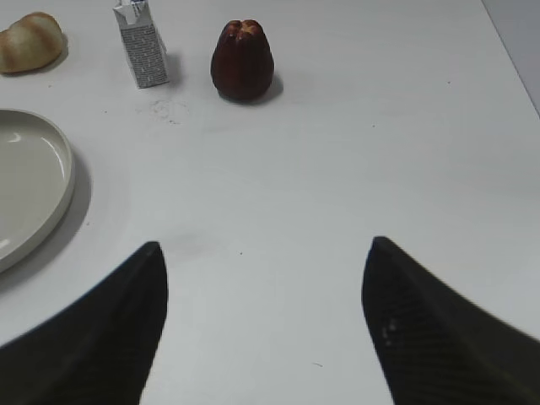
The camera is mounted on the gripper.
**Question:** Out of the surface at column 310, row 322 and the surface at column 17, row 44, which is closer in? Answer in a sentence.
**Answer:** Depth-wise, of the surface at column 310, row 322 and the surface at column 17, row 44, the nearer is the surface at column 310, row 322.

**Question:** From this vantage point, how far off is the surface at column 276, row 14? Answer in a sentence.
**Answer:** The camera depth at the surface at column 276, row 14 is 0.631 metres.

**Question:** In the actual world, the surface at column 310, row 322 is how far from the surface at column 276, row 14? Answer in a sentence.
**Answer:** The real-world distance between the surface at column 310, row 322 and the surface at column 276, row 14 is approximately 0.472 metres.

